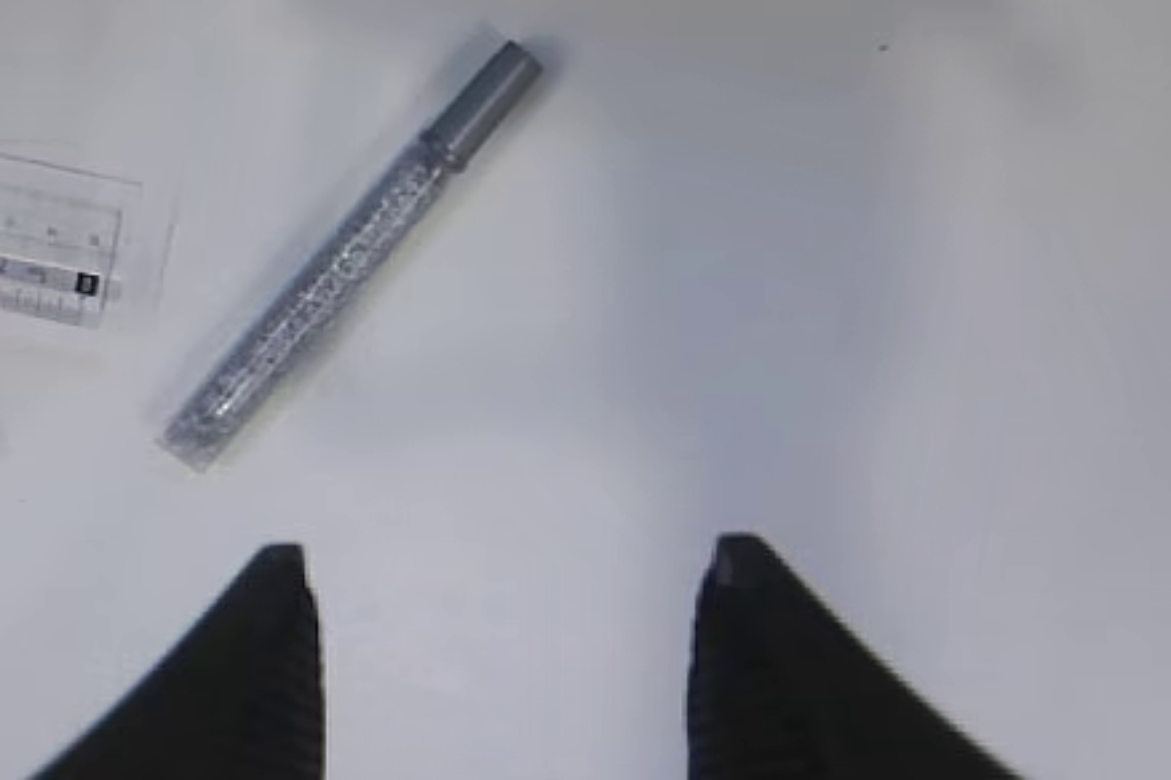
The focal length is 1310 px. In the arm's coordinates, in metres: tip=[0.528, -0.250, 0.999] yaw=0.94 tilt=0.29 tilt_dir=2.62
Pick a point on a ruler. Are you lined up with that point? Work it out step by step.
Ruler: at (12, 233)
Where the gripper would land: (512, 287)
Gap right in the picture ~ -0.123 m
Gap up in the picture ~ 0.013 m
Picture right, in the arm's axes = (cos(yaw), sin(yaw)) = (cos(0.94), sin(0.94)) = (0.590, 0.808)
Picture up, in the arm's axes = (-sin(yaw), cos(yaw)) = (-0.808, 0.590)
Move = gap right * picture right + gap up * picture up = -0.123 * (0.590, 0.808) + 0.013 * (-0.808, 0.590) = (-0.083, -0.092) m
New position = tip + move = (0.528, -0.250) + (-0.083, -0.092) = (0.445, -0.342) m
Distance to move = sqrt((-0.083)**2 + (-0.092)**2) = 0.124 m
Lined up (within 0.02 m)? 0.124 >= 0.02, so no
